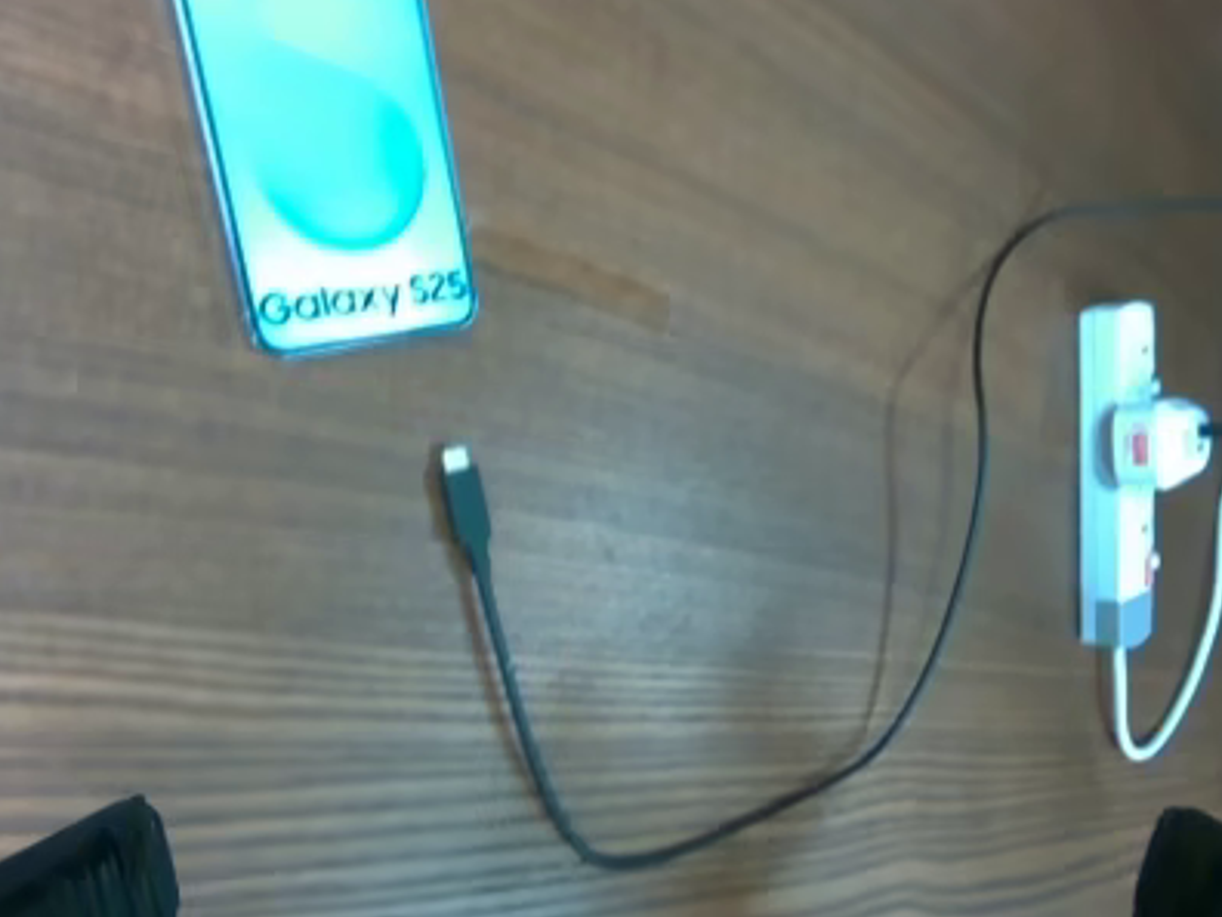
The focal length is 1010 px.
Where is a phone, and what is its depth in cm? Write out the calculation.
Position in the image: (303, 20)
Opposite edges: (207, 154), (443, 111)
Size in pixels = √((443 - 207)² + (154 - 111)²) = 240 px
Actual size ≈ 6.9 cm
Distance from the camera = focal length × actual size / size in pixels = 1010 × 6.9 / 240 = 29.0 cm
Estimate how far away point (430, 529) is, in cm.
31.2
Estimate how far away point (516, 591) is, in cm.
33.4
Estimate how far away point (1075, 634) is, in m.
0.600
